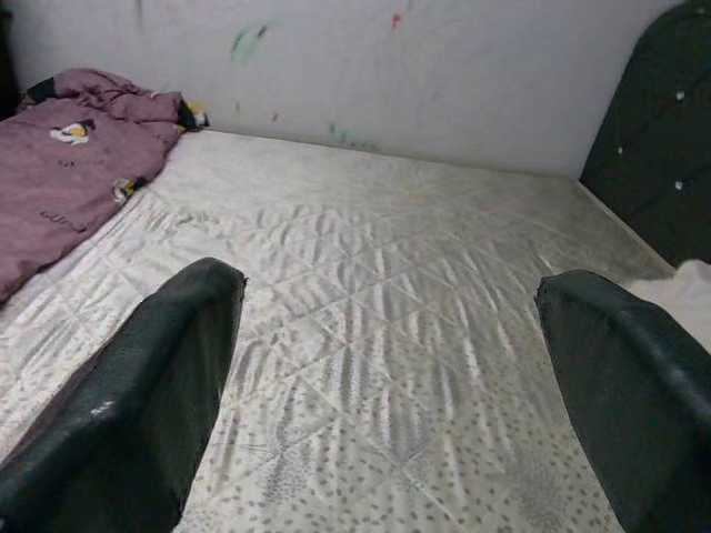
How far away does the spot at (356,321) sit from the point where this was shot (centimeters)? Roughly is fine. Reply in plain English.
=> The distance between the lens and the spot at (356,321) is 73cm.
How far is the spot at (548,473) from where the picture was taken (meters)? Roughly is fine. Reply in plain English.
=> The distance from the camera to the spot at (548,473) is 0.55m.
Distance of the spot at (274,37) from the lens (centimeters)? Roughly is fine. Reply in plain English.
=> The z-distance from the camera to the spot at (274,37) is 129cm.
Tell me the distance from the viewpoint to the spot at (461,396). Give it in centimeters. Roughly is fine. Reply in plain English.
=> Looking through the camera, the spot at (461,396) is about 63cm away.
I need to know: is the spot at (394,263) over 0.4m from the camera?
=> yes
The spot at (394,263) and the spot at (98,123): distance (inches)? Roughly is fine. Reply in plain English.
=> The Euclidean distance from the spot at (394,263) to the spot at (98,123) measures 35in.
